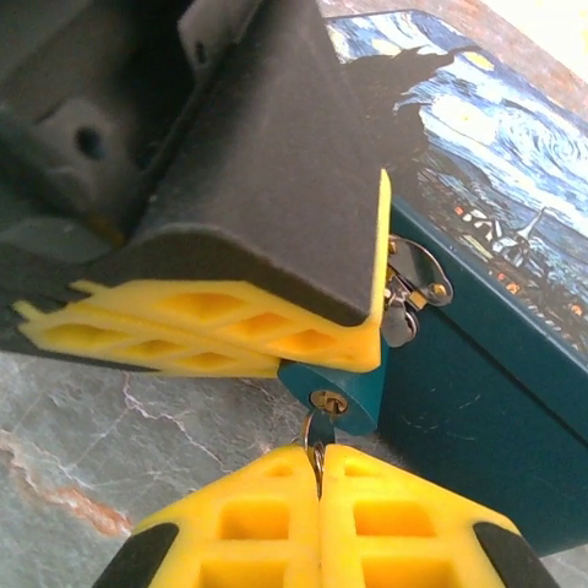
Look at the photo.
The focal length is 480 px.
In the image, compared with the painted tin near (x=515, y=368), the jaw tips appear lower.
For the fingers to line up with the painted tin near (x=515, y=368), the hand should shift 0.043 metres to the right.
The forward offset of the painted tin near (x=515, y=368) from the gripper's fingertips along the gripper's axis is 0.022 metres.
